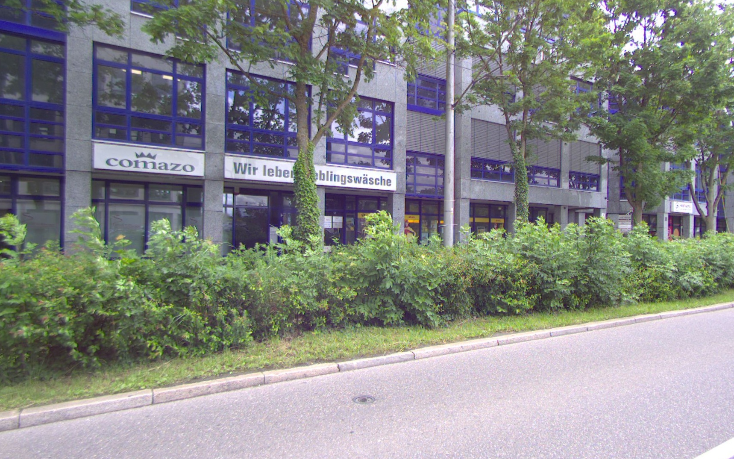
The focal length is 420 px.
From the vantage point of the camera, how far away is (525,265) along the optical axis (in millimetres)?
7274

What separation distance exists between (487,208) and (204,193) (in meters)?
16.1

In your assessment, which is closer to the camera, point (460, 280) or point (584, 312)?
point (460, 280)

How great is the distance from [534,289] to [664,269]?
4.01 metres

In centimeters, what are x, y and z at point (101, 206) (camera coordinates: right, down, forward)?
(-926, -78, 1482)

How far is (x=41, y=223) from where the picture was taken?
1406cm

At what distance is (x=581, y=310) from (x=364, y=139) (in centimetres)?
1374

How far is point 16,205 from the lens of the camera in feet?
46.0

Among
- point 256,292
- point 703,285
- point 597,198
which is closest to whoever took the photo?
point 256,292

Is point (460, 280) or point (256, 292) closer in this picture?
point (256, 292)

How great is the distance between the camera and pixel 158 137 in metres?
13.4

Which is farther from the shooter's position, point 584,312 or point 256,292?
point 584,312

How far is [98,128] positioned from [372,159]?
9.52 m

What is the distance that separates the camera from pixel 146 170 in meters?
13.2

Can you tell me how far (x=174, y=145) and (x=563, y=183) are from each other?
20.0 m

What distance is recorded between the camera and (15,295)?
12.7ft

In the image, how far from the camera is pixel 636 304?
8.45m

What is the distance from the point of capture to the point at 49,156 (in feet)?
40.9

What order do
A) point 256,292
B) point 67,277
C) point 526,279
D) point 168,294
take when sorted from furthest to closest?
point 526,279 > point 256,292 > point 168,294 > point 67,277

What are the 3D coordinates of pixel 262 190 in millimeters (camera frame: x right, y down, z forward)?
(-4349, -1579, 17704)

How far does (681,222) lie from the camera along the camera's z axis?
102 feet

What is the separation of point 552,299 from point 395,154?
36.9 feet

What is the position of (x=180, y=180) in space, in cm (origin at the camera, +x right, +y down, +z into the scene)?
(-707, -179, 1607)
